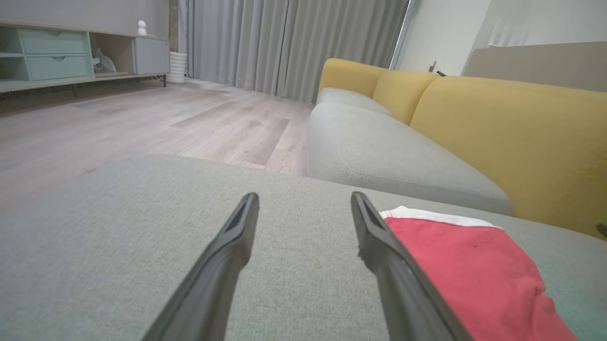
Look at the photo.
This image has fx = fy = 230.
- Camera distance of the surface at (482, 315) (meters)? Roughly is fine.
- 0.18 m
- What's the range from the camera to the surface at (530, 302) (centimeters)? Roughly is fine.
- 19 cm
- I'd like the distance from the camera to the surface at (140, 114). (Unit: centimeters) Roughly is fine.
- 163 cm
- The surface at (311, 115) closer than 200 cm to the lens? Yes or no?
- Yes
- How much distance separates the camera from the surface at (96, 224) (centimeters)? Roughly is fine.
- 23 cm
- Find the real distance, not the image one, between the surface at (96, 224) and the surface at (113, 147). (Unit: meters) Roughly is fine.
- 1.18 m
